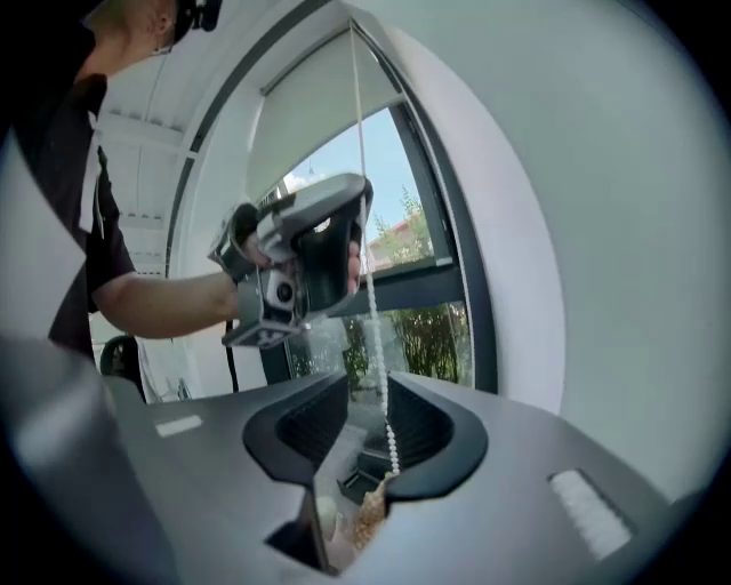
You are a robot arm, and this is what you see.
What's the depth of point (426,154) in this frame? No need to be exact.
The depth is 13 in.

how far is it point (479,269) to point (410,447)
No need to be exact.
roughly 11 in

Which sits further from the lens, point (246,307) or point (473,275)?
My answer is point (473,275).

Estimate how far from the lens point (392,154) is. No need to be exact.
Maybe 18 in.

